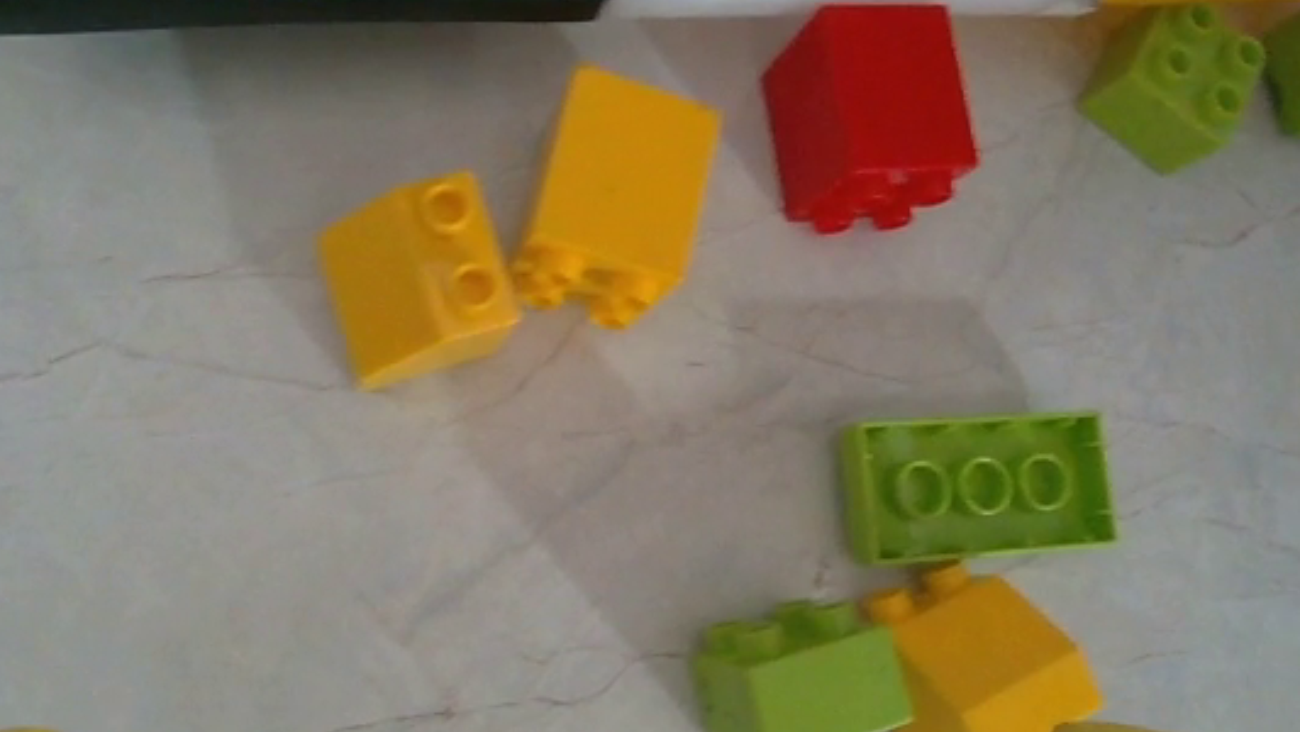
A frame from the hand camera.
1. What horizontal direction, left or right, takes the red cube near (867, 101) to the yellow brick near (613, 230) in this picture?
left
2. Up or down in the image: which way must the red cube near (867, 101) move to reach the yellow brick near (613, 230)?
down
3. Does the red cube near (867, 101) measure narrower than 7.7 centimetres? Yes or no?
yes
